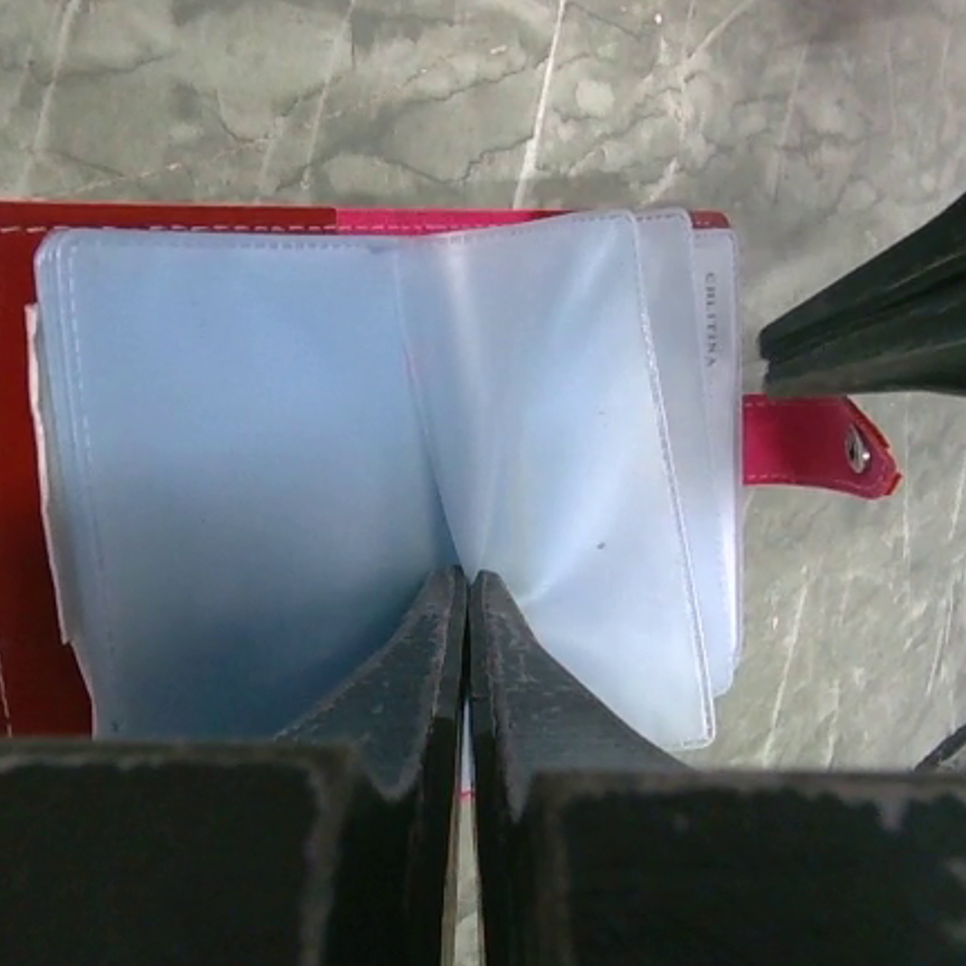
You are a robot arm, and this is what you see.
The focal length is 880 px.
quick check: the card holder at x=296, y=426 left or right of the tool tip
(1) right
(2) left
2

